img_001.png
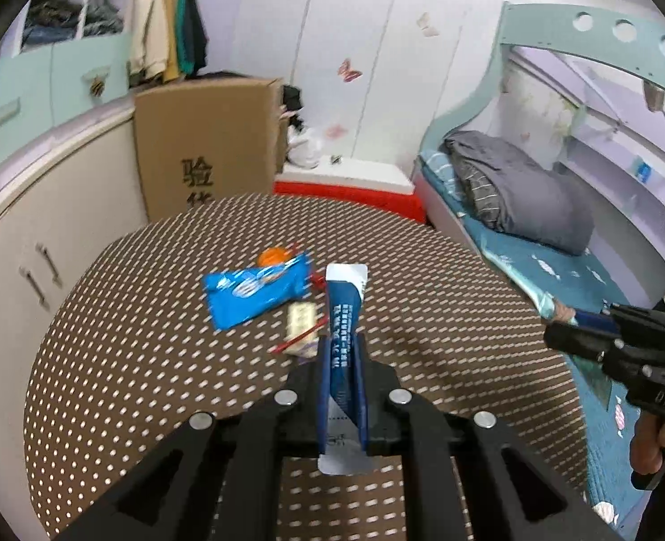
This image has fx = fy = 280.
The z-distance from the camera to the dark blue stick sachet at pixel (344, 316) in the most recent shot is 130 millimetres.
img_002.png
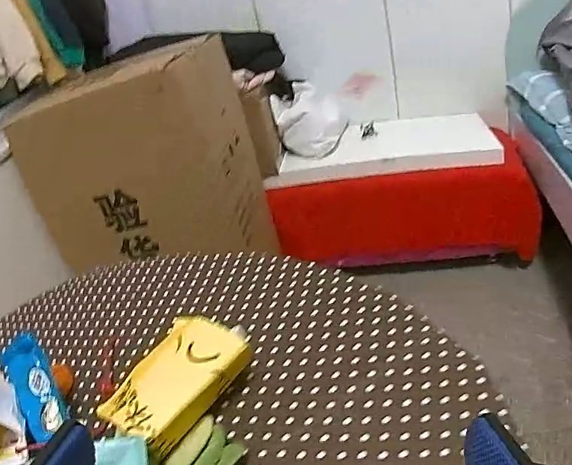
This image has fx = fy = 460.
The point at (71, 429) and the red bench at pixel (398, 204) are 1235 millimetres apart.
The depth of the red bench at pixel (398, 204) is 1267 millimetres.
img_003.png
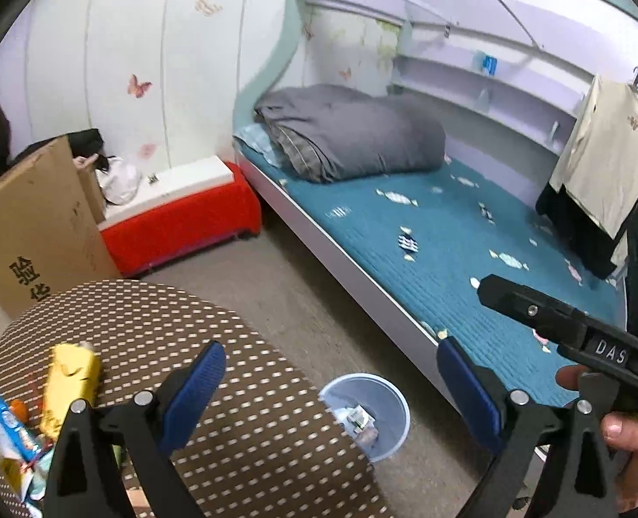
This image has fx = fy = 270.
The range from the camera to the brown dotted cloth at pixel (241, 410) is 182 millimetres.
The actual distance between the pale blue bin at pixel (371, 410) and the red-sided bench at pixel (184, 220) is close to 1089 millimetres.
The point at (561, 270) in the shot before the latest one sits 1277 millimetres from the camera.
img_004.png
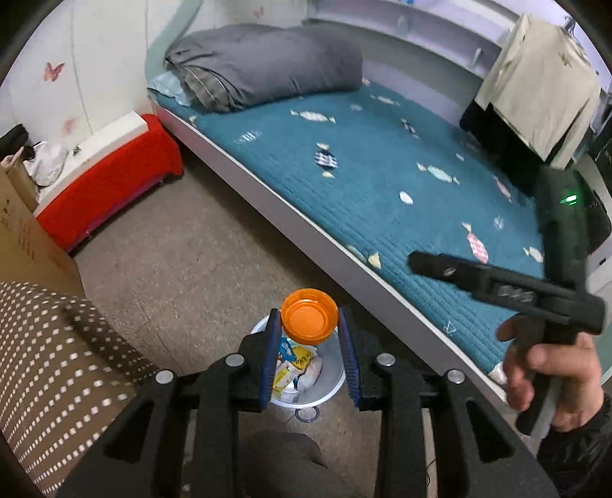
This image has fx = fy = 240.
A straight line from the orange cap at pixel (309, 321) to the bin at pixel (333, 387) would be 480 millimetres long.
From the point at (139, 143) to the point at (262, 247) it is 753 millimetres.
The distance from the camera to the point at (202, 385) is 63 millimetres.
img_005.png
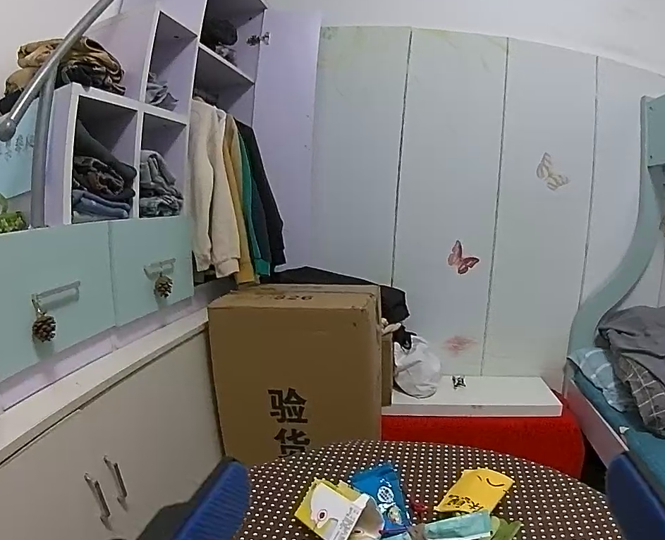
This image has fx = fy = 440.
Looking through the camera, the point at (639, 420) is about 1094 millimetres away.
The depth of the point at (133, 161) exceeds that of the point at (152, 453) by 131 millimetres.
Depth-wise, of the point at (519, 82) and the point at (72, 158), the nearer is the point at (72, 158).
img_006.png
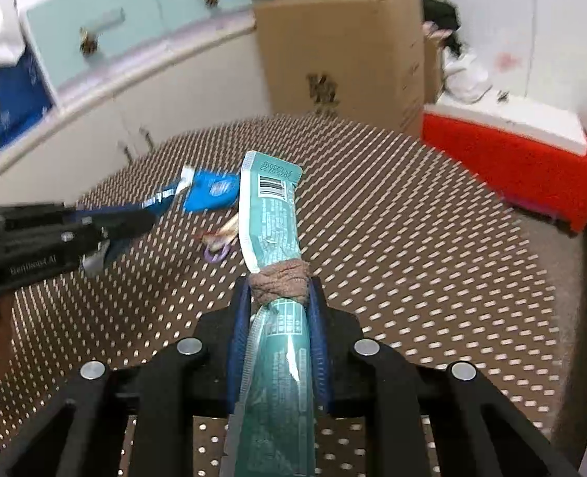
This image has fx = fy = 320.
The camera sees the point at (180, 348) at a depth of 79 millimetres.
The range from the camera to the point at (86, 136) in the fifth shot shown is 813 millimetres.
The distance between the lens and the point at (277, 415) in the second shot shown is 271 millimetres.
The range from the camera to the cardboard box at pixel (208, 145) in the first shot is 689 millimetres.
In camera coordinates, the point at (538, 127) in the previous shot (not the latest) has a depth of 1567 millimetres.
